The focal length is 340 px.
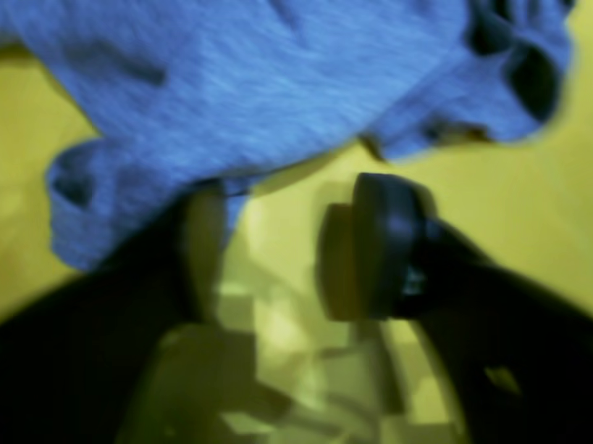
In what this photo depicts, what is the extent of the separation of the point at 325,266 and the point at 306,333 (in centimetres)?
2.5

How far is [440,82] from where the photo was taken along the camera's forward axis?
5.28 inches

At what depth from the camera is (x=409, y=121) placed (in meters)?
0.130

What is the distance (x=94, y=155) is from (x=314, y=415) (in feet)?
0.369

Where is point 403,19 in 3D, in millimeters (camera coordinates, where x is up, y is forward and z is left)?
(80, 132, -42)

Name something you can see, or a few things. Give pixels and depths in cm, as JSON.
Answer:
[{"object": "t-shirt", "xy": [239, 86], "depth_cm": 12.1}]

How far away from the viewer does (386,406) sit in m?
0.117

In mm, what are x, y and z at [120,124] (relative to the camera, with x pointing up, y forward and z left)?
(33, 114, 60)

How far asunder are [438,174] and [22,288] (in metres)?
0.156

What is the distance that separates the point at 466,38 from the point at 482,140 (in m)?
0.042

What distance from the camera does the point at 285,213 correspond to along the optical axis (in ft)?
0.408

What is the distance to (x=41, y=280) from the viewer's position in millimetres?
107

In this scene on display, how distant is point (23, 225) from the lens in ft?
0.355

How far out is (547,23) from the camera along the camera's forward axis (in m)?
0.138

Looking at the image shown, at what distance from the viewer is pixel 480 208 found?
5.52 inches
